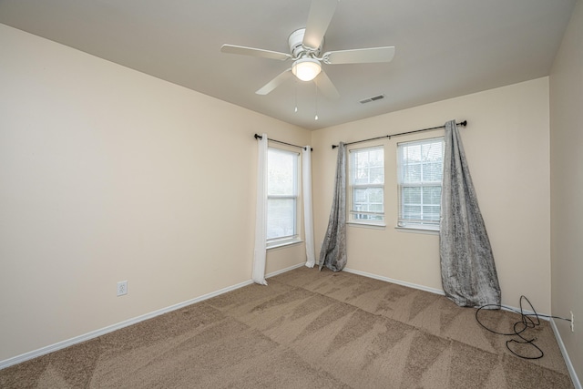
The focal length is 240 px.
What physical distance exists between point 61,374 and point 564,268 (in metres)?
3.98

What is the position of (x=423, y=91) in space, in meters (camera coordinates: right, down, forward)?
(1.59, -1.24, 2.89)

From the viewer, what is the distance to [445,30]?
1.83 m

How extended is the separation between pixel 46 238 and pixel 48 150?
2.37 ft

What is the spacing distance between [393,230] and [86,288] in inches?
145

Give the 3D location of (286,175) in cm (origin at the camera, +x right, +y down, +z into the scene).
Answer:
(-9, -33, 418)

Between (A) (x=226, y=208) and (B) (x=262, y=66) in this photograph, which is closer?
(B) (x=262, y=66)

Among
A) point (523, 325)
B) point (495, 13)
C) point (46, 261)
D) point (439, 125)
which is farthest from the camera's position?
point (439, 125)

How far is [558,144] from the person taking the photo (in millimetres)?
2146

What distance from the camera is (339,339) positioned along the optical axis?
7.09ft

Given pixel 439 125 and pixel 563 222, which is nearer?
pixel 563 222

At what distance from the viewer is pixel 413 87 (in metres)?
2.79

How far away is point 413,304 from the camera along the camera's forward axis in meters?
2.84

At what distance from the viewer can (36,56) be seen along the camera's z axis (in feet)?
6.34

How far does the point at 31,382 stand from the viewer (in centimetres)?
165

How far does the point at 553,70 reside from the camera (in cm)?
228

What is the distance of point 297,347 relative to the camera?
6.71ft

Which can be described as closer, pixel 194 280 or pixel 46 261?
pixel 46 261

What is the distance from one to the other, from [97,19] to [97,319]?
2.50m

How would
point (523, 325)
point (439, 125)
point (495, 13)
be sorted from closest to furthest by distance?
point (495, 13) → point (523, 325) → point (439, 125)

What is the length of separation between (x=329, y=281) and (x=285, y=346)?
5.42ft

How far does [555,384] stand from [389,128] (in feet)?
10.1

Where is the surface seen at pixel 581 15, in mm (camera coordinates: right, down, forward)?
(1818, -1119, 1498)
